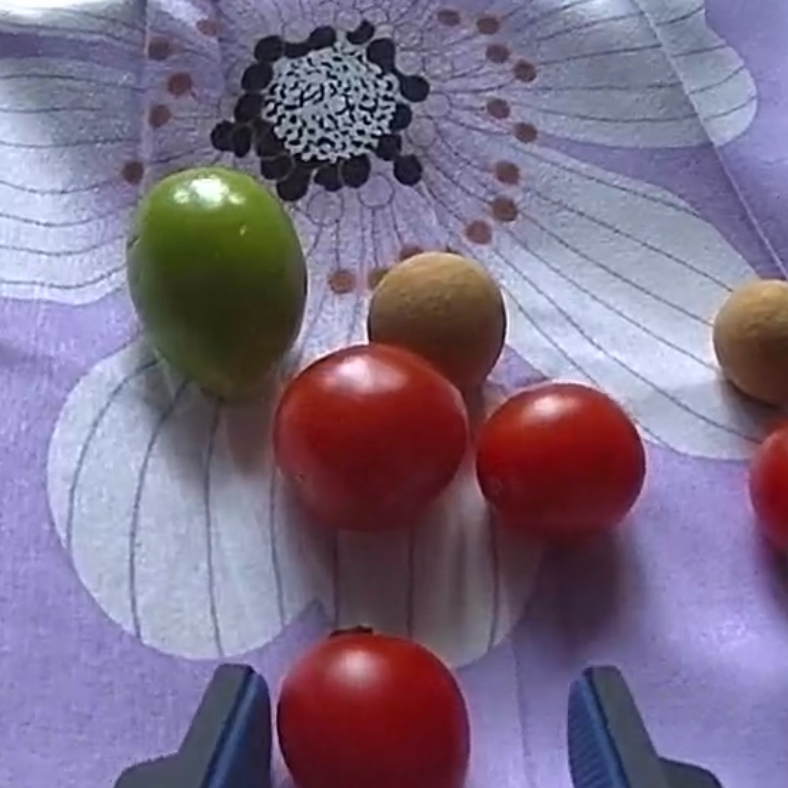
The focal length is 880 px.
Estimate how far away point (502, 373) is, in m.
0.17
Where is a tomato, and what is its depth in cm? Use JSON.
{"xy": [371, 720], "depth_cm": 11.0}
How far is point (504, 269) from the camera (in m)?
0.19
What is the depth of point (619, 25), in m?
0.20
